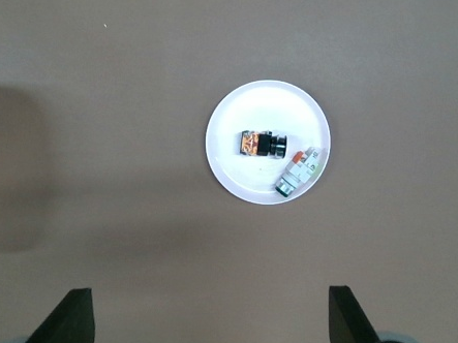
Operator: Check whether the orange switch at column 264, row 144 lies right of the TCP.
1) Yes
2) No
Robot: 1
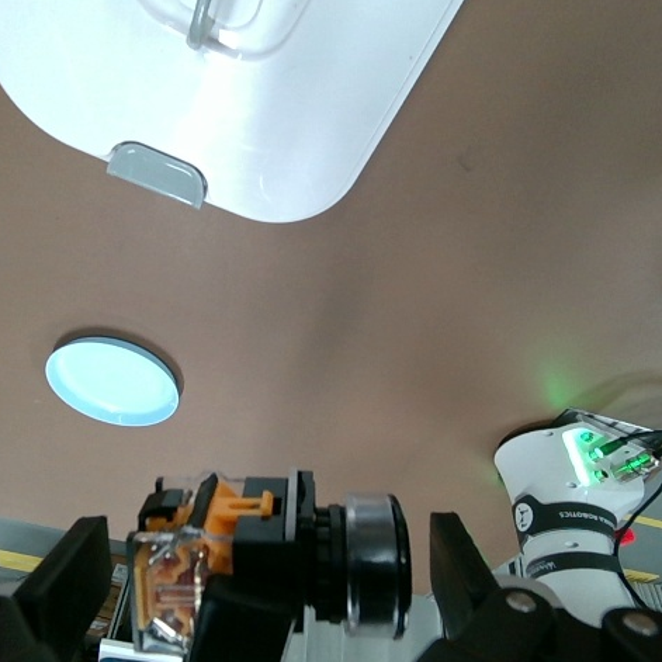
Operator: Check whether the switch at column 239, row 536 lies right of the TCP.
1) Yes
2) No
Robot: 2
